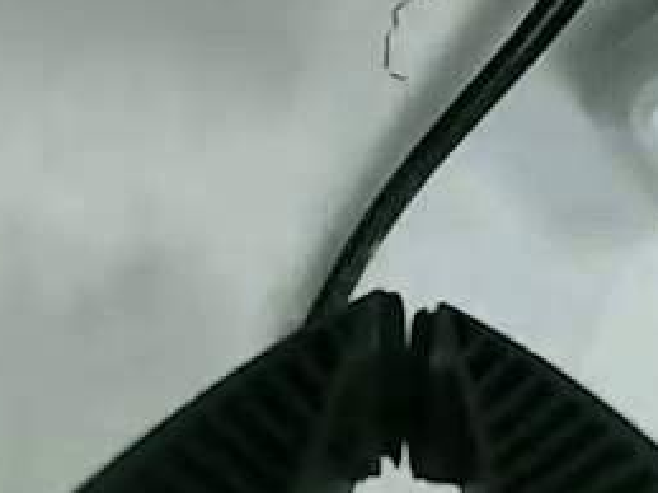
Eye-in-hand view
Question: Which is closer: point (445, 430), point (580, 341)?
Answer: point (445, 430)

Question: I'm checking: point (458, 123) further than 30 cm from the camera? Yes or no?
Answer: no

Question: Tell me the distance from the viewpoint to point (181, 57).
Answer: 15.1 cm

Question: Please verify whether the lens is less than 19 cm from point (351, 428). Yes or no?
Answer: yes

